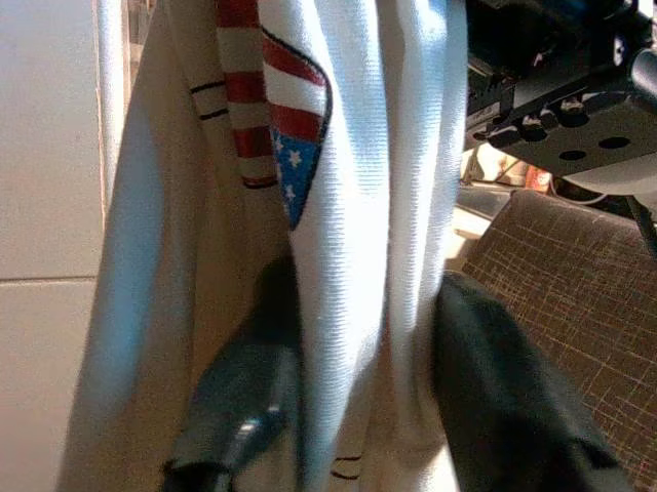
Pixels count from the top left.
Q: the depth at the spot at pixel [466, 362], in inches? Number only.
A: 2.7
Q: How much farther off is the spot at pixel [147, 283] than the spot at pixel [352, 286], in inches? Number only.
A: 0.8
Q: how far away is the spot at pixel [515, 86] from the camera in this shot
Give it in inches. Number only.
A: 4.1
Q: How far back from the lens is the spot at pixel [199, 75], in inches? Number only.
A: 3.1
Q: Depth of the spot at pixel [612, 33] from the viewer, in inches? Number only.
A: 3.3
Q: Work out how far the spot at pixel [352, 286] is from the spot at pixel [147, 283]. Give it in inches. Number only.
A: 1.8
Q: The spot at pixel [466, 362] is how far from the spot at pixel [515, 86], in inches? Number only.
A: 2.9
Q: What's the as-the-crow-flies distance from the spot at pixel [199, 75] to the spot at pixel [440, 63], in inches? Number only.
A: 1.8
